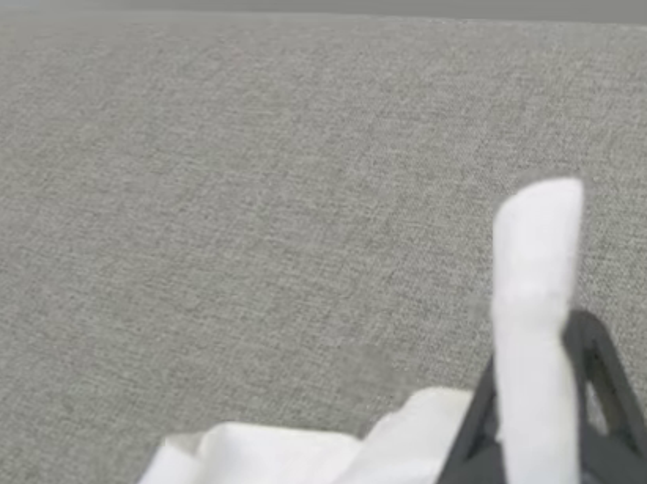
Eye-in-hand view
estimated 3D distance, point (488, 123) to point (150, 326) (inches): 4
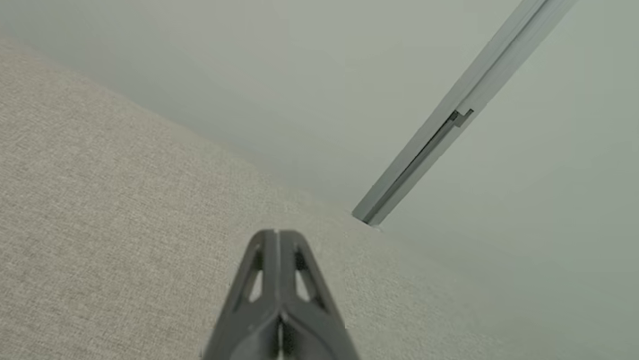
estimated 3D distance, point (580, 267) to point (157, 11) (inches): 34
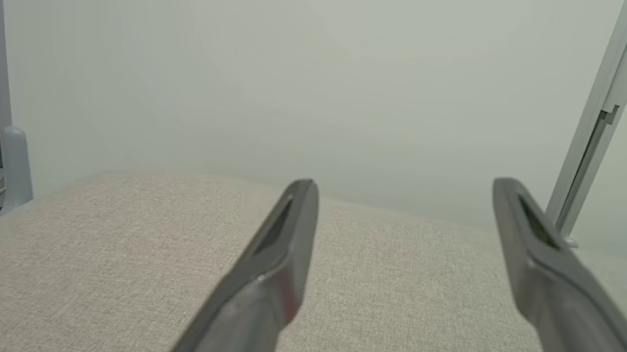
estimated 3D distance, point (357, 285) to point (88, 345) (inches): 7
